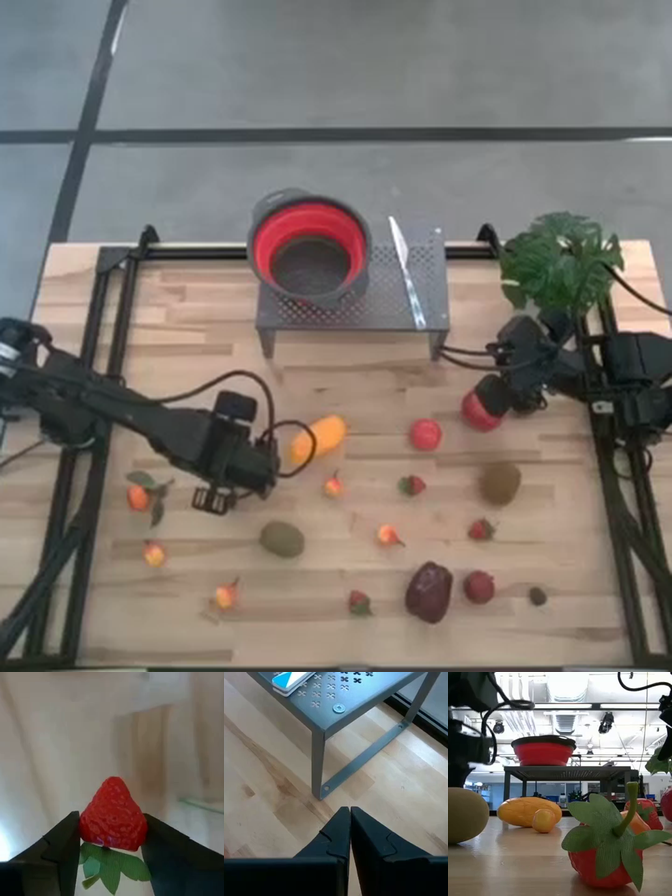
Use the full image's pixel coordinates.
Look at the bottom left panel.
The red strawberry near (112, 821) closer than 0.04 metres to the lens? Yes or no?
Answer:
No.
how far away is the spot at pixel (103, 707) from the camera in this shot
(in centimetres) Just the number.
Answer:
11.2
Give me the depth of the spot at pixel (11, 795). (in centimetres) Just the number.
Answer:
14.1
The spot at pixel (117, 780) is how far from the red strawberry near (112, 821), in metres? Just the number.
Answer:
0.022
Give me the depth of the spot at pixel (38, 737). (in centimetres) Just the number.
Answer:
12.4
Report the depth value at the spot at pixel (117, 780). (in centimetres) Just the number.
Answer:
10.0
